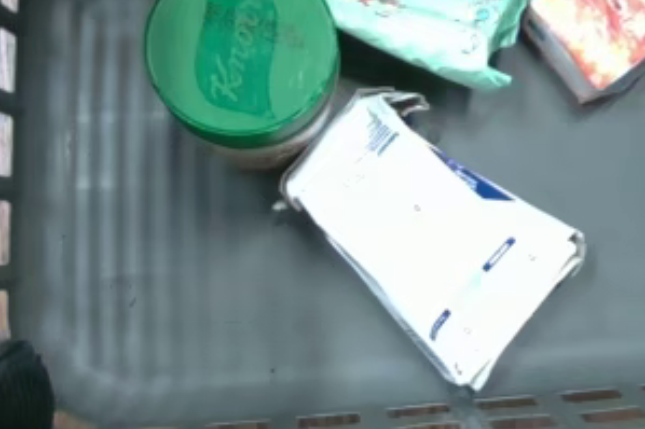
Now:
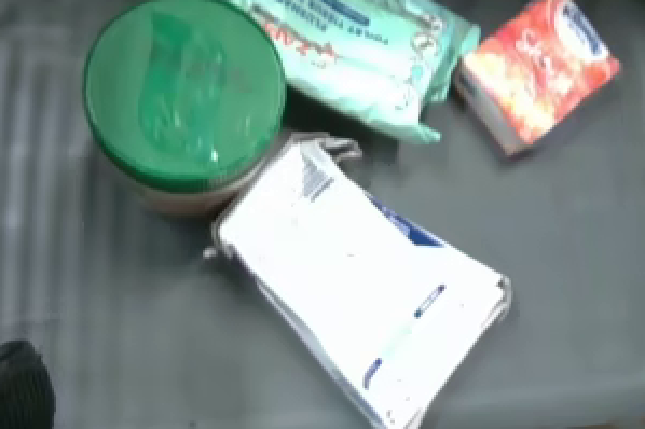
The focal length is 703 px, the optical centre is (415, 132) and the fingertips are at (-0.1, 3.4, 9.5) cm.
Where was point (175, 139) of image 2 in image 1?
[232, 96]
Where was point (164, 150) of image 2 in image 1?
[222, 107]
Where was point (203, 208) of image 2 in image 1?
[271, 162]
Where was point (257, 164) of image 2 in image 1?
[319, 119]
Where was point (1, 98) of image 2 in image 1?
[89, 68]
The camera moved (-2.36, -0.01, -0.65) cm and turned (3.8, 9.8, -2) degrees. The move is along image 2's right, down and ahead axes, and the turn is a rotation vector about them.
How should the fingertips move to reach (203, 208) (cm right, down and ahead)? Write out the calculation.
Match in image 1: (271, 162)
Lens distortion: small
Corrected for the turn = (271, 162) rotated by (-3.8, -9.8, 2) degrees = (137, 204)
Parallax in x = 137 - 203 = -66 px
Pixels from centre = 137 - 415 = -278 px
Depth = (focal length * move right - pixels from centre * move ahead) / parallax = (703 * (-2.36) - (-278) * (-0.65)) / (-66) = (-1659.08 - 180.7) / (-66) = -1839.78 / (-66) = 27.9 cm
Right of the camera = (x - centre x) * depth / focal length = (203 - 415) * 27.9 / 703 = -8.4 cm
Down from the camera = (y - centre y) * depth / focal length = (208 - 132) * 27.9 / 703 = 3.0 cm
Offset = (right, down, depth) - fingertips = (-8.4, 3.0, 27.9) - (-0.1, 3.4, 9.5) = (-8.3, -0.4, 18.4) cm
Between the fingers? no
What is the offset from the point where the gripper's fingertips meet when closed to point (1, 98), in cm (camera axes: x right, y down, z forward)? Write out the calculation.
Match in image 1: (89, 68)
Lens distortion: small
Corrected for the turn = (89, 68) rotated by (-3.8, -9.8, 2) degrees = (-67, 96)
Parallax in x = -67 - 1 = -68 px
Pixels from centre = -67 - 415 = -482 px
Depth = (focal length * move right - pixels from centre * move ahead) / parallax = (703 * (-2.36) - (-482) * (-0.65)) / (-68) = (-1659.08 - 313.3) / (-68) = -1972.38 / (-68) = 29.0 cm
Right of the camera ~ -17.3 cm
Down from the camera ~ -1.5 cm
Offset = (right, down, depth) - fingertips = (-17.3, -1.5, 29.0) - (-0.1, 3.4, 9.5) = (-17.2, -4.9, 19.5) cm
Between the fingers? no
